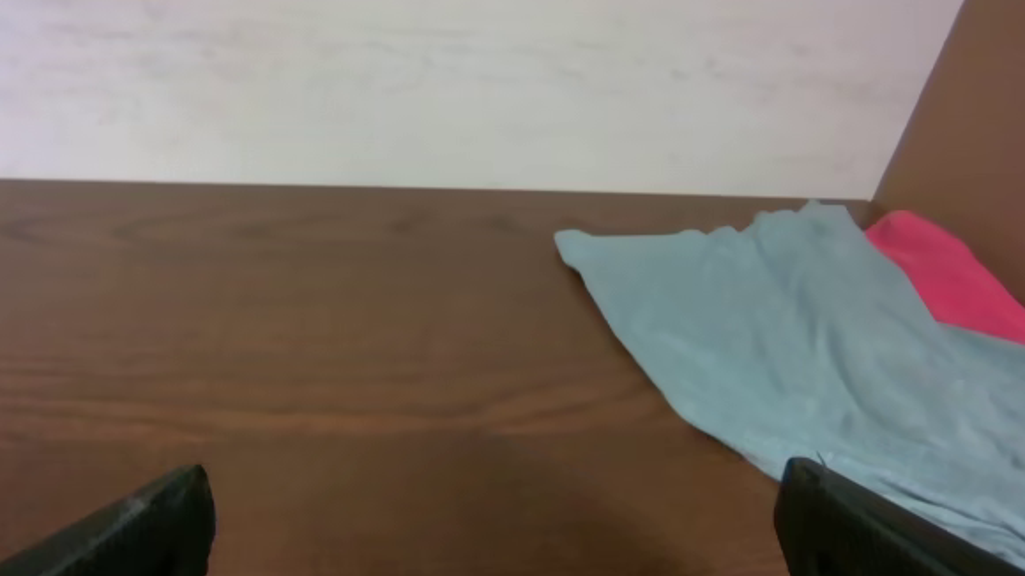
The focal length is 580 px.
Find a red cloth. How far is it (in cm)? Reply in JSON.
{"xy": [965, 274], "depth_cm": 45.3}
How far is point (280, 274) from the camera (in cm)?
44.3
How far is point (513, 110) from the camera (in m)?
0.551
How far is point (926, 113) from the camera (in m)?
0.556
